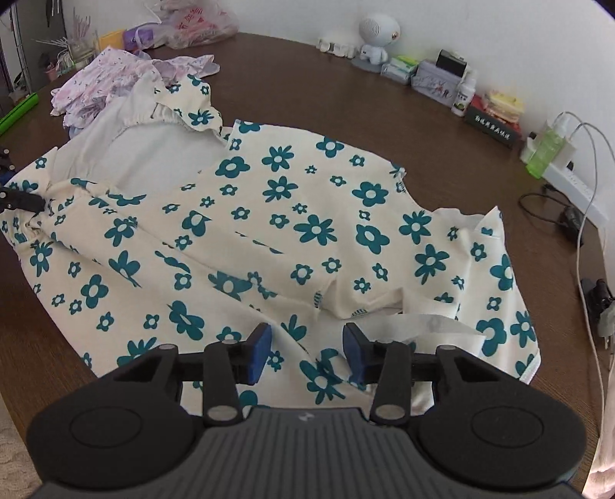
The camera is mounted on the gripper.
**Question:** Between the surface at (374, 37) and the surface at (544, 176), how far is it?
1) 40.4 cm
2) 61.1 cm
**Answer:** 1

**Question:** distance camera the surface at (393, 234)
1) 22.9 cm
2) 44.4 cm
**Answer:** 1

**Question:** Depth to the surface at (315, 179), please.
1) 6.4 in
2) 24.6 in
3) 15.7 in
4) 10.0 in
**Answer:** 4

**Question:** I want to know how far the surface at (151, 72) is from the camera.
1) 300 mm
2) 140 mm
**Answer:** 1

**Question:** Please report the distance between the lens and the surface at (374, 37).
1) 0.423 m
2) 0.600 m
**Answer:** 1

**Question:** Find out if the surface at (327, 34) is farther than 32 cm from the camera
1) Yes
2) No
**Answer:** 1

